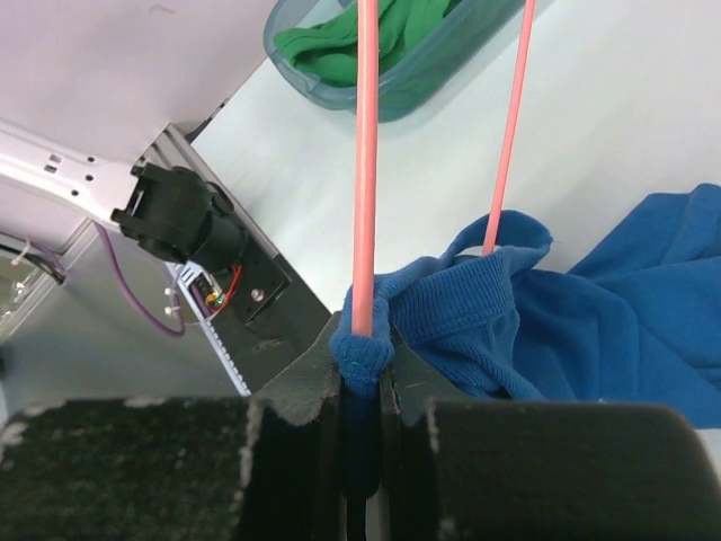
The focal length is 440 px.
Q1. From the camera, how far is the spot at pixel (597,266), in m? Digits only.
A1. 0.348

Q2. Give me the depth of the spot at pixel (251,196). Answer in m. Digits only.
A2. 0.571

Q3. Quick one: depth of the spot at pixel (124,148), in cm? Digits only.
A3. 69.8

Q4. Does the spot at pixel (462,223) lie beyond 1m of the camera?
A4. No.

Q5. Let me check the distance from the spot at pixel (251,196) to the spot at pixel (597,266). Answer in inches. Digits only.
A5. 16.2

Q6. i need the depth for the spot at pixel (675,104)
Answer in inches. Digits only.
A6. 14.7

